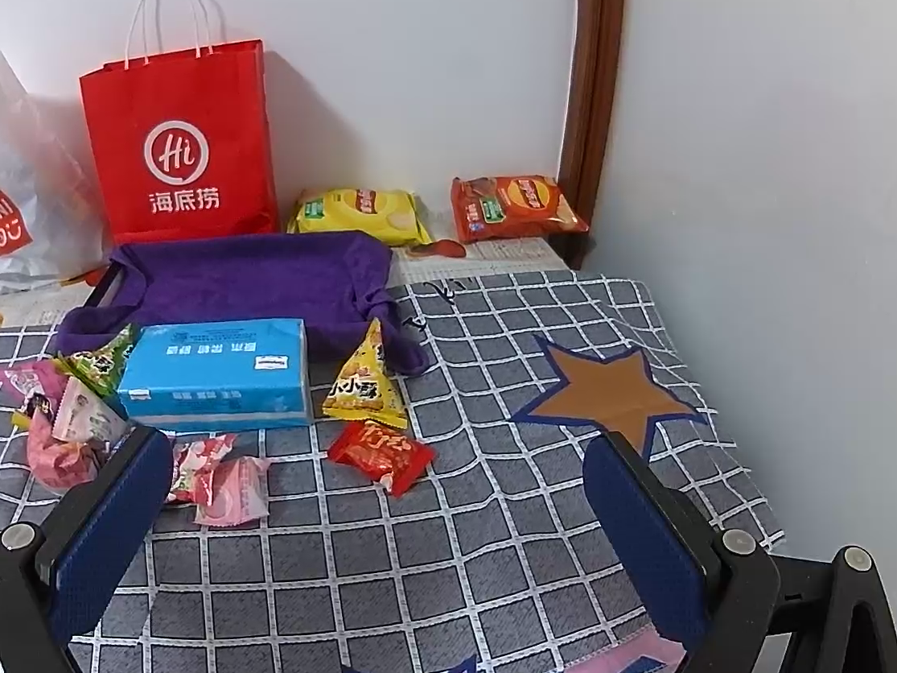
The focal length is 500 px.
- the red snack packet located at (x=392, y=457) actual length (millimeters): 69
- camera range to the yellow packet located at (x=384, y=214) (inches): 26.4
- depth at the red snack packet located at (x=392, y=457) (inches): 13.8
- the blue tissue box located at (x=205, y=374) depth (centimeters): 37.2
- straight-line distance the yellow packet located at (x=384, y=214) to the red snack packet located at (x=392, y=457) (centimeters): 39.2
